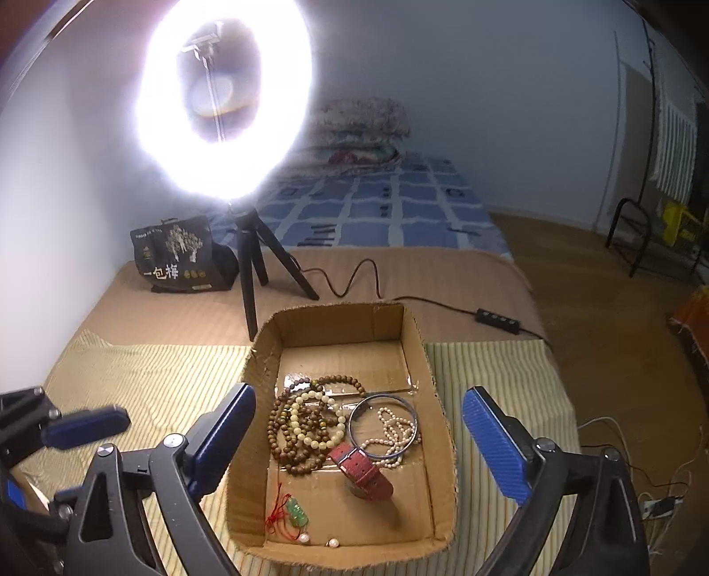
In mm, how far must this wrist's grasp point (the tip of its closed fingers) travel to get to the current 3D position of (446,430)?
116

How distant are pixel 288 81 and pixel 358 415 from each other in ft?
1.08

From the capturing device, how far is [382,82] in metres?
1.05

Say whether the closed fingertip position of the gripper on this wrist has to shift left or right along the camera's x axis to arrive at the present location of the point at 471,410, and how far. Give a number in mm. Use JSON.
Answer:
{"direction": "right", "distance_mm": 46}

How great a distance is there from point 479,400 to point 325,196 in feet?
2.81

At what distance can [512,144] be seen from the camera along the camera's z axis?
115.7 cm

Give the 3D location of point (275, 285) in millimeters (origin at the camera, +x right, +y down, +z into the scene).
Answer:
(-145, -41, 472)

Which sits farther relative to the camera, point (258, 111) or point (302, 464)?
point (302, 464)

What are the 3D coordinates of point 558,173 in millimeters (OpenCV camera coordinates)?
(1236, -826, 1180)

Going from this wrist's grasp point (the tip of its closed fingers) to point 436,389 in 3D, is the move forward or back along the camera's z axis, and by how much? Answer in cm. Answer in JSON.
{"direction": "forward", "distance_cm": 9.9}

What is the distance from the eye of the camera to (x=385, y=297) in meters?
0.42

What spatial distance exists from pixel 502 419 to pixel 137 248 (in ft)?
2.09

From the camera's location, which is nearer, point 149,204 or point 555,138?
point 149,204

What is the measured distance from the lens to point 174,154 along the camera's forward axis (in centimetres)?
25.6

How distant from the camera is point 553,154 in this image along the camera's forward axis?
1111 mm

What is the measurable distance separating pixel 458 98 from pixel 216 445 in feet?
5.32

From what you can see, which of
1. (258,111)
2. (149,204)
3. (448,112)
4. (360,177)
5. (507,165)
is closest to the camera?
(258,111)

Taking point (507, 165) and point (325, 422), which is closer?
point (325, 422)

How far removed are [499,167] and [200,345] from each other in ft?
5.42

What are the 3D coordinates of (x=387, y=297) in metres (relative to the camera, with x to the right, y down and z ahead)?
(0.048, -0.016, 0.419)

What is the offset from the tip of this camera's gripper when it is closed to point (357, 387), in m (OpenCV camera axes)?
(0.000, 0.051, 0.162)

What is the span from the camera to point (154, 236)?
16.17 inches

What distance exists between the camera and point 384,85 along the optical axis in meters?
1.06

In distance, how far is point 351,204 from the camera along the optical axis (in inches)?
30.36

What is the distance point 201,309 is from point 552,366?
0.57 meters

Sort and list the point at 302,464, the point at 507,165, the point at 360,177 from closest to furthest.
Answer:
the point at 302,464 < the point at 360,177 < the point at 507,165

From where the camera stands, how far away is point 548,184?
1.25 m
